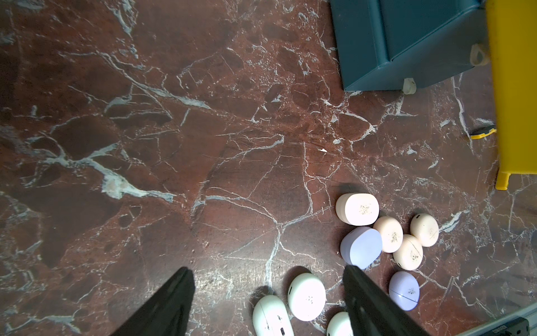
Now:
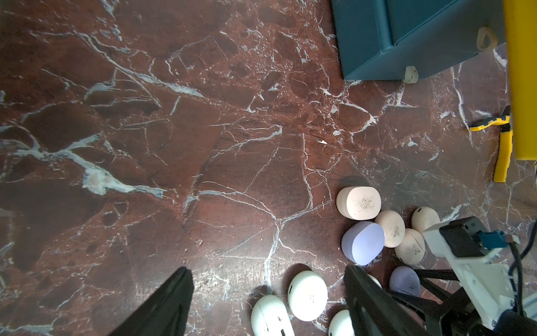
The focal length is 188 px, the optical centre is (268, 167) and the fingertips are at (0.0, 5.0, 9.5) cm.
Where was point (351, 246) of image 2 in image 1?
[350, 251]
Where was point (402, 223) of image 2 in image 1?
[400, 229]
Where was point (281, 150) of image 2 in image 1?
[283, 158]
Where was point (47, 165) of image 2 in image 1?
[72, 172]
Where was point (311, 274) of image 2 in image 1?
[311, 276]
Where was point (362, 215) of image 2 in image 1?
[360, 221]
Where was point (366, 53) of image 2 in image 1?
[364, 66]
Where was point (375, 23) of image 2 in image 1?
[372, 39]
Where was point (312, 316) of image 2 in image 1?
[311, 317]
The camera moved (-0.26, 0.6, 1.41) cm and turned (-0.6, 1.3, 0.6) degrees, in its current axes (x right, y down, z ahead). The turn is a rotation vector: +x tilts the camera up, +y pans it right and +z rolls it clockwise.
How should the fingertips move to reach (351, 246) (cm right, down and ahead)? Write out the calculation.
Match in image 1: (350, 251)
Lens distortion: small
Corrected for the turn = (350, 251) rotated by (0.6, -1.3, -0.6) degrees = (345, 247)
Shift in x = 345 − 351 = -6 px, too small to triangulate
Depth by eye ≈ 23.7 cm
Right of the camera ≈ 10.6 cm
Down from the camera ≈ 9.4 cm
Offset = (right, down, depth) − fingertips = (10.6, 9.4, 23.7) − (0.0, 5.0, 9.5) = (10.6, 4.4, 14.2) cm
Would the fingertips close on that exact spot? no
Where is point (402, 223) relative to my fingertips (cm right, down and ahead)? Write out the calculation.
Match in image 1: (400, 229)
Lens distortion: small
Corrected for the turn = (400, 229) rotated by (0.6, -1.3, -0.6) degrees = (394, 225)
Shift in x = 394 − 402 = -8 px, too small to triangulate
Depth by eye ≈ 27.4 cm
Right of the camera ≈ 19.6 cm
Down from the camera ≈ 7.7 cm
Offset = (right, down, depth) − fingertips = (19.6, 7.7, 27.4) − (0.0, 5.0, 9.5) = (19.6, 2.7, 17.9) cm
Would the fingertips close on that exact spot? no
